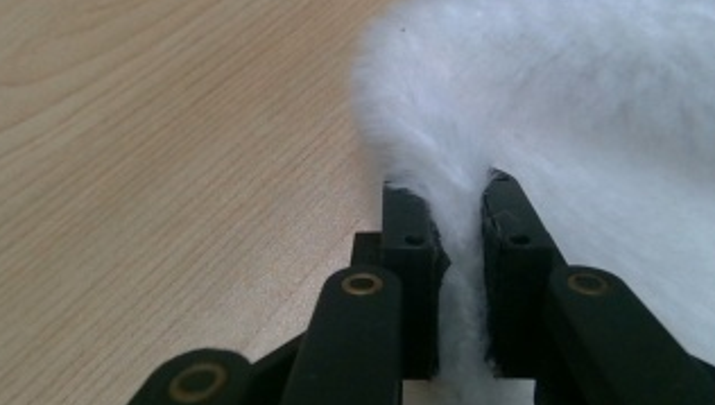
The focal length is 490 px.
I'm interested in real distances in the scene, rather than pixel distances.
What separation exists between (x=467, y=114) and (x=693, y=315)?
2.47 inches

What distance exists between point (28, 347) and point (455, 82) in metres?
0.123

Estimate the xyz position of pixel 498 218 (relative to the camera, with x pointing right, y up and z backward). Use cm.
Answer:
(2.4, -0.3, -8.3)

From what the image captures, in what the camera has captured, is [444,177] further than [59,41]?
No

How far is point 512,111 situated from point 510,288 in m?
0.052

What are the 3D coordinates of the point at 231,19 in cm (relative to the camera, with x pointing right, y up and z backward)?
(-3.6, 5.3, -14.3)

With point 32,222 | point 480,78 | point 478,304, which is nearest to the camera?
point 478,304

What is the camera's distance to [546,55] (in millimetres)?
112

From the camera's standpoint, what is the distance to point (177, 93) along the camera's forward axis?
0.457 ft

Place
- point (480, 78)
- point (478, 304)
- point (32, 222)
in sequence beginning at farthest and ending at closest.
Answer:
point (32, 222) > point (480, 78) > point (478, 304)

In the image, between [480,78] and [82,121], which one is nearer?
[480,78]

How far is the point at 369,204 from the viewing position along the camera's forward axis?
0.416 feet

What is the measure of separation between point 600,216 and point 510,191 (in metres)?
0.029

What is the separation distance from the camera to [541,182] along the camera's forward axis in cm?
10.9

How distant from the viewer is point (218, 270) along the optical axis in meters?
0.128

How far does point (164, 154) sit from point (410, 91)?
0.069m

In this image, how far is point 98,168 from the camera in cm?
13.7

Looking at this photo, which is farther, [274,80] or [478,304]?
[274,80]

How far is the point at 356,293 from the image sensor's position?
0.071 meters

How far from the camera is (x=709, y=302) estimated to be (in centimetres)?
9.5

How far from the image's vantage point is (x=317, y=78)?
13.7 centimetres

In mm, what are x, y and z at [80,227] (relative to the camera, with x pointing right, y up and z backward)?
(-72, -6, -134)

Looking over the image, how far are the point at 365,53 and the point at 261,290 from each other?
0.069 metres
